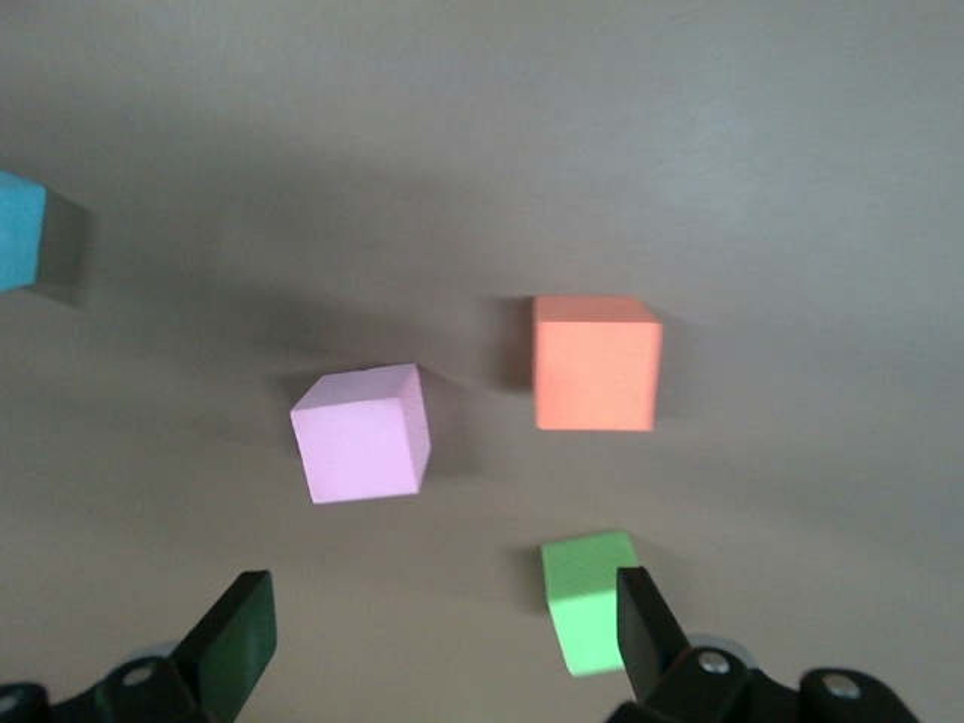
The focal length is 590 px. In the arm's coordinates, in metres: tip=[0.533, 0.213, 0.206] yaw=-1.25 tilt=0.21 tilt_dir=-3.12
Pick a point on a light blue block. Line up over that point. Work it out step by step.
Light blue block: at (21, 196)
Going straight down, the gripper lands at: (485, 355)
Error right in the picture ~ -0.264 m
Error up in the picture ~ 0.099 m
Picture right, in the arm's axes = (cos(yaw), sin(yaw)) = (cos(-1.25), sin(-1.25)) = (0.315, -0.949)
Picture up, in the arm's axes = (-sin(yaw), cos(yaw)) = (0.949, 0.315)
Move = error right * picture right + error up * picture up = -0.264 * (0.315, -0.949) + 0.099 * (0.949, 0.315) = (0.011, 0.282) m
Target = tip + move = (0.533, 0.213) + (0.011, 0.282) = (0.544, 0.495) m
Length of the move = sqrt(0.011**2 + 0.282**2) = 0.282 m
Already lined up (within 0.02 m)? 0.282 >= 0.02, so no
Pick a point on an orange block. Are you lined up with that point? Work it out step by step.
Orange block: at (597, 342)
Going straight down, the gripper lands at: (485, 355)
Error right in the picture ~ 0.061 m
Error up in the picture ~ 0.025 m
Picture right, in the arm's axes = (cos(yaw), sin(yaw)) = (cos(-1.25), sin(-1.25)) = (0.315, -0.949)
Picture up, in the arm's axes = (-sin(yaw), cos(yaw)) = (0.949, 0.315)
Move = error right * picture right + error up * picture up = 0.061 * (0.315, -0.949) + 0.025 * (0.949, 0.315) = (0.043, -0.050) m
Target = tip + move = (0.533, 0.213) + (0.043, -0.050) = (0.576, 0.163) m
Length of the move = sqrt(0.043**2 + (-0.050)**2) = 0.066 m
Lined up (within 0.02 m)? 0.066 >= 0.02, so no
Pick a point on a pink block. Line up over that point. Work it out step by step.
Pink block: at (359, 422)
Going straight down, the gripper lands at: (485, 355)
Error right in the picture ~ -0.065 m
Error up in the picture ~ -0.018 m
Picture right, in the arm's axes = (cos(yaw), sin(yaw)) = (cos(-1.25), sin(-1.25)) = (0.315, -0.949)
Picture up, in the arm's axes = (-sin(yaw), cos(yaw)) = (0.949, 0.315)
Move = error right * picture right + error up * picture up = -0.065 * (0.315, -0.949) + (-0.018) * (0.949, 0.315) = (-0.038, 0.056) m
Target = tip + move = (0.533, 0.213) + (-0.038, 0.056) = (0.495, 0.269) m
Length of the move = sqrt((-0.038)**2 + 0.056**2) = 0.068 m
Already lined up (within 0.02 m)? 0.068 >= 0.02, so no
